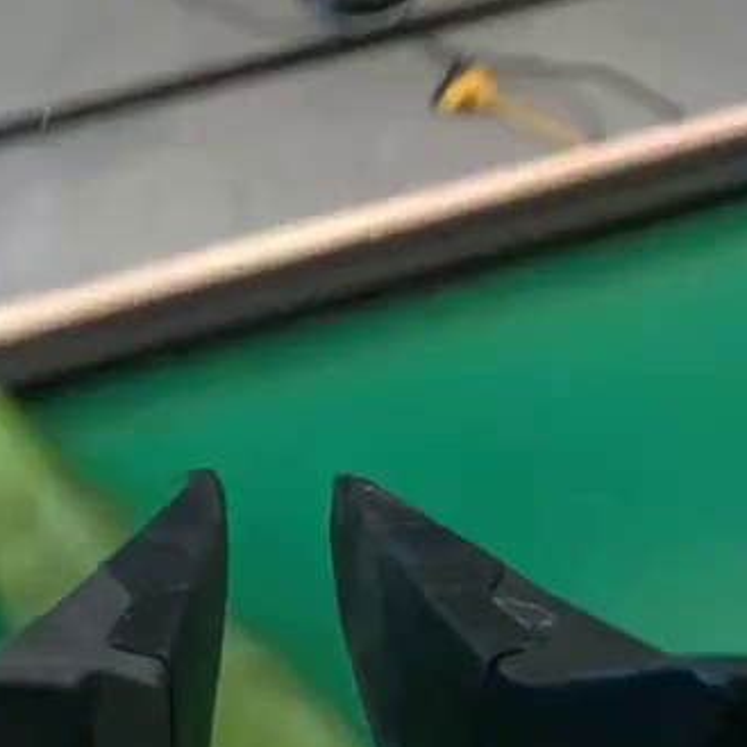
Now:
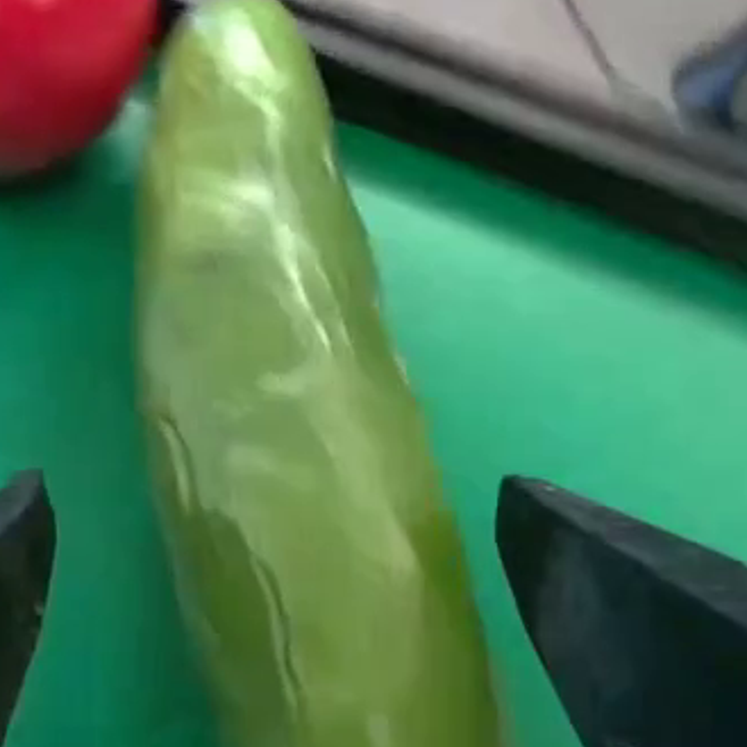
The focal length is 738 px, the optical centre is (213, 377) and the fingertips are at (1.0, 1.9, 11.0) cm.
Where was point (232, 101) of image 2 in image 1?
[1, 497]
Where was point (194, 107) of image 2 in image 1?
out of view
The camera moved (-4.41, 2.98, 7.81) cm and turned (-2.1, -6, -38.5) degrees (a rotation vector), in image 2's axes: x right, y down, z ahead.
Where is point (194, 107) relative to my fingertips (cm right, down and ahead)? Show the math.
Match in image 1: out of view, so can't triangulate
Estimated depth ≈ 13.5 cm
Right of the camera = (x - centre x) × depth / focal length = (194 - 213) × 13.5 / 738 = -0.3 cm
Down from the camera = (y - centre y) × depth / focal length = (107 - 377) × 13.5 / 738 = -4.9 cm
From the fingertips = (right, down, depth) - fingertips = (-0.3, -4.9, 13.5) - (1.0, 1.9, 11.0) = (-1.3, -6.8, 2.5) cm
Between the fingers? no
